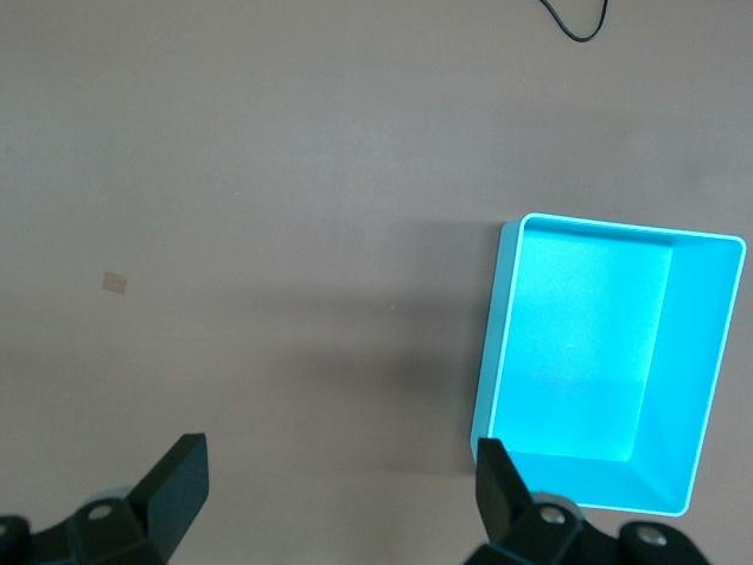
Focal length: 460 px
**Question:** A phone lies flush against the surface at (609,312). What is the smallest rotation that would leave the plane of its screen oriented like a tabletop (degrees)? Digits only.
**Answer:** 0

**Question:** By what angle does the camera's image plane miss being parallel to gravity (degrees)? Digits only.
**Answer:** 83

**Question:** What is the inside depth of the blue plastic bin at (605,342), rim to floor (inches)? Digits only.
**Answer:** 4

